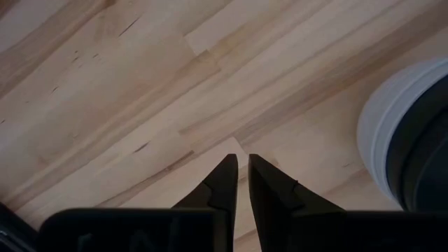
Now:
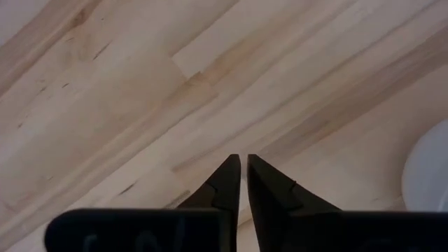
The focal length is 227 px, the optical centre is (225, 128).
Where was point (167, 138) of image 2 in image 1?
[177, 104]
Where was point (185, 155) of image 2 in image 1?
[192, 120]
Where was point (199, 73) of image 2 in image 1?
[206, 50]
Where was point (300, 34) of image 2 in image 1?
[290, 22]
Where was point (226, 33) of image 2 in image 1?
[230, 19]
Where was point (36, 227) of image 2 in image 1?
[62, 178]
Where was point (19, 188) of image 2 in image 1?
[50, 143]
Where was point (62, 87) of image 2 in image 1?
[92, 58]
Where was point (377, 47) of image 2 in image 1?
[352, 36]
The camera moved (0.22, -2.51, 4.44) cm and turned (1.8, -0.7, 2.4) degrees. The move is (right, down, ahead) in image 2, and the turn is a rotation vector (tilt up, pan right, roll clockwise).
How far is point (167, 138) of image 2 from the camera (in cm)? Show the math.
In image 1: (177, 104)
Lens distortion: small
With the camera's turn undone = (177, 104) rotated by (-1.8, 0.7, -2.4) degrees = (179, 113)
Disparity in y = 113 − 138 = -25 px
Pixels from centre = 113 − 128 = -15 px
Depth = (focal length × move down − pixels from centre × move ahead) ÷ disparity = (227 × (-2.51) − (-15) × 4.44) ÷ (-25) = (-569.77 − (-66.6)) ÷ (-25) = -503.17 ÷ (-25) = 20.1 cm
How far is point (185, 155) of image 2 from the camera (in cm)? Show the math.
In image 1: (192, 120)
Lens distortion: small
With the camera's turn undone = (192, 120) rotated by (-1.8, 0.7, -2.4) degrees = (195, 128)
Disparity in y = 128 − 155 = -27 px
Pixels from centre = 128 − 128 = 0 px
Depth = (focal length × move down − pixels from centre × move ahead) ÷ disparity = (227 × (-2.51) − 0 × 4.44) ÷ (-27) = (-569.77 − 0) ÷ (-27) = -569.77 ÷ (-27) = 21.1 cm
